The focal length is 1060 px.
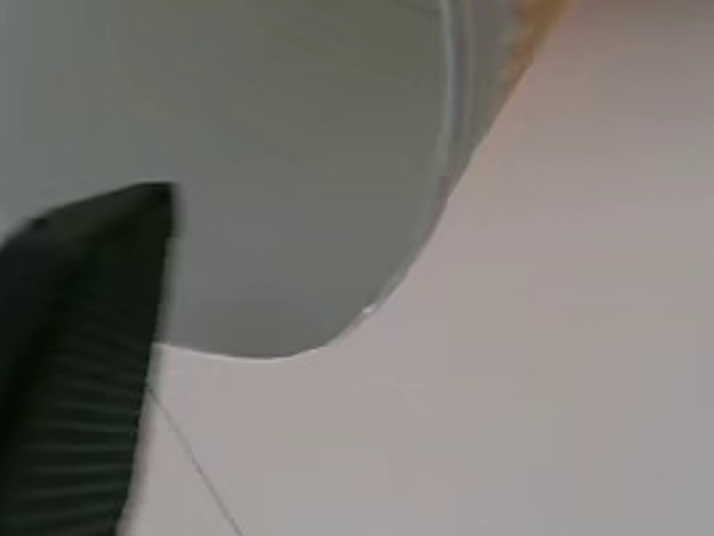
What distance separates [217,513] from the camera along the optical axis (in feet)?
0.90

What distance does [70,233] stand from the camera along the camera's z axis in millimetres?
84

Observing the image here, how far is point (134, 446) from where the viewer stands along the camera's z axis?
0.09 meters

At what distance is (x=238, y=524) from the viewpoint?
0.27 metres

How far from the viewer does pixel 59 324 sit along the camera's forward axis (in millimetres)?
72

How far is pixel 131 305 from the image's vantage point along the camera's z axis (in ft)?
0.29
